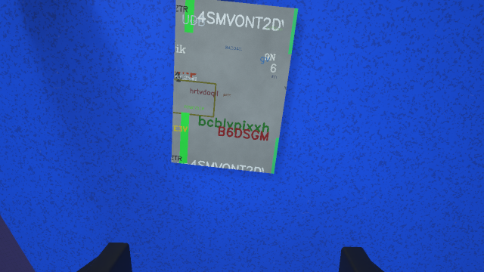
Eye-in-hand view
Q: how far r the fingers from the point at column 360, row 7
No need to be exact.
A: 30 cm
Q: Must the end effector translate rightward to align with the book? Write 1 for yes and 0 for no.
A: 0
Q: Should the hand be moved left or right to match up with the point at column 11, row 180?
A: left
